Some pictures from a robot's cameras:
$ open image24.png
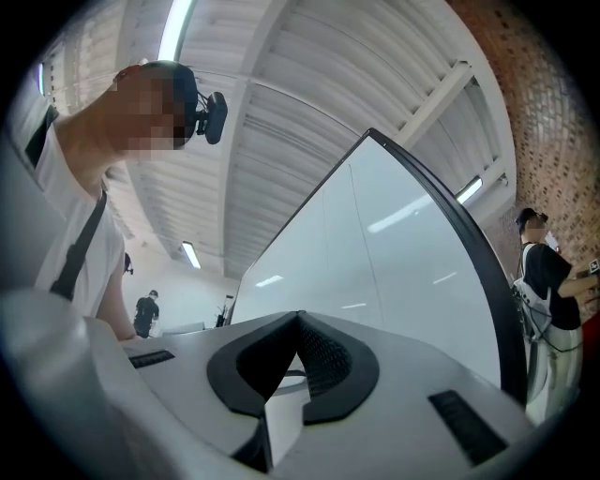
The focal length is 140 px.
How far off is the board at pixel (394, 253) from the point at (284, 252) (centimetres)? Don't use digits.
Thirty-nine centimetres.
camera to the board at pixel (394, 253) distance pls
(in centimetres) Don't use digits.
Sixteen centimetres.
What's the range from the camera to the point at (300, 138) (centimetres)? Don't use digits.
One hundred thirty-seven centimetres.
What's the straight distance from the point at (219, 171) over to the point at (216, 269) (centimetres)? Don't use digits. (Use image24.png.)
Three hundred fifty-seven centimetres.
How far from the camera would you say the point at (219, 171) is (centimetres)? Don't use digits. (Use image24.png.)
One hundred thirty-nine centimetres.
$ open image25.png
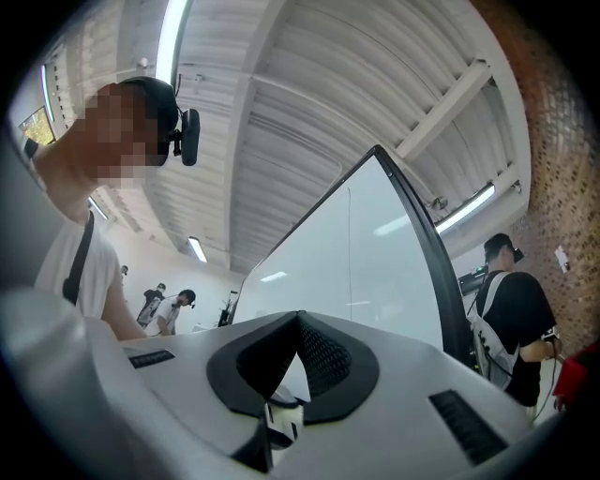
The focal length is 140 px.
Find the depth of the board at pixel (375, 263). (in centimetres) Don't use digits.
Nineteen centimetres.
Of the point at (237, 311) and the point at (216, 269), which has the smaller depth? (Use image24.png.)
The point at (237, 311).
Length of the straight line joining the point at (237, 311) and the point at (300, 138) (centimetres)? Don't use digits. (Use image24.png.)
One hundred seventy-one centimetres.
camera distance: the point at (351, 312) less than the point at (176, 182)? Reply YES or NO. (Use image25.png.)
YES.
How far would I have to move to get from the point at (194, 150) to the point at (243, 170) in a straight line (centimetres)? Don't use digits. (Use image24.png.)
Seventy-one centimetres.
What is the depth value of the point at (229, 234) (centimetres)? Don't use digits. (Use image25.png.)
Two hundred sixty-three centimetres.
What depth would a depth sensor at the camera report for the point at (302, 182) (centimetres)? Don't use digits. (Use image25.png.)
One hundred seventy-six centimetres.
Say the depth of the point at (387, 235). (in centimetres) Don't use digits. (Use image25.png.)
Eighteen centimetres.
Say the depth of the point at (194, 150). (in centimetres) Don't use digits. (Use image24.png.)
One hundred forty centimetres.
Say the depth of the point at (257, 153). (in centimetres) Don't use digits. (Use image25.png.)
One hundred forty-nine centimetres.
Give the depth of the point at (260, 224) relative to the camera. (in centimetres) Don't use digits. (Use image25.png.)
Two hundred fifty-seven centimetres.
